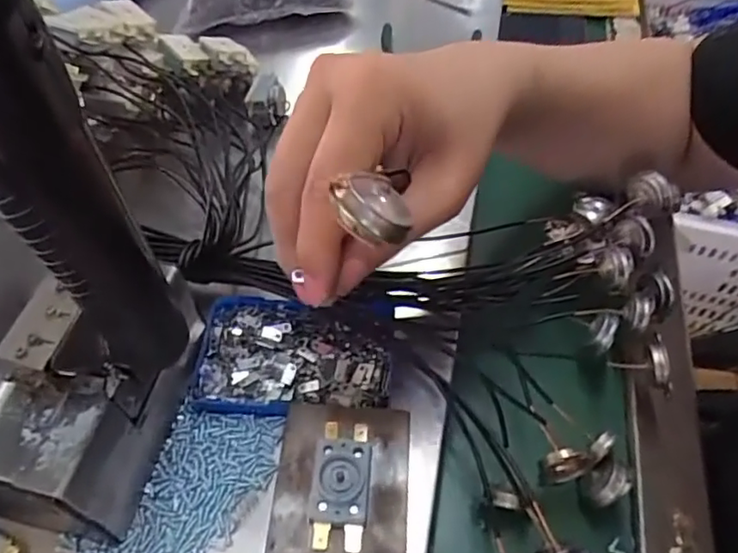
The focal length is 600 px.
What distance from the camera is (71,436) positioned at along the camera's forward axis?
25.6cm

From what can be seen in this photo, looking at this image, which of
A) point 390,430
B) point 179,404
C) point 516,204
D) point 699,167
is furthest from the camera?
point 516,204

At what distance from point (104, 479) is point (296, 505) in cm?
9.0

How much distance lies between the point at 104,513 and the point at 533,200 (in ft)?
1.152

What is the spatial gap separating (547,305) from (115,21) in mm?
365

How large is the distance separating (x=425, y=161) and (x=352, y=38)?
0.414 m

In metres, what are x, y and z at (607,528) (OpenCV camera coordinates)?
(0.124, 0.132, 0.328)

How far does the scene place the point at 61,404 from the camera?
0.865ft

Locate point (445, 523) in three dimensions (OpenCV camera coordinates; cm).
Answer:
(4.0, 13.0, 32.5)

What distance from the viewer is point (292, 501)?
290 mm

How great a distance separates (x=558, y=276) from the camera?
0.361 metres

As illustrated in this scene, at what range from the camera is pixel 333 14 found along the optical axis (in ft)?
1.887

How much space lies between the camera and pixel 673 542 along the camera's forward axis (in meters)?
0.322

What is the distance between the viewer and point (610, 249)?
36.2 centimetres

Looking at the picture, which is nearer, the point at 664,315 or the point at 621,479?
the point at 621,479

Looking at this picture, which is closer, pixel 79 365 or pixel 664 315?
pixel 79 365

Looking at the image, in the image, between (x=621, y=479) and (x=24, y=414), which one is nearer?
(x=24, y=414)

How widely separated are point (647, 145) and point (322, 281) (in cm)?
25.7

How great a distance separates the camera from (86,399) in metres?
0.266

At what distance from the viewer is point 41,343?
256mm

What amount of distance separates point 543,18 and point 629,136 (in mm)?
298

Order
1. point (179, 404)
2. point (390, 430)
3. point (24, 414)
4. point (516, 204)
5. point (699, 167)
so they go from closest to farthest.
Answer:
point (24, 414), point (390, 430), point (179, 404), point (699, 167), point (516, 204)

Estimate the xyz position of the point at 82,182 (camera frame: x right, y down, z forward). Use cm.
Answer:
(-9.2, -3.0, 18.6)
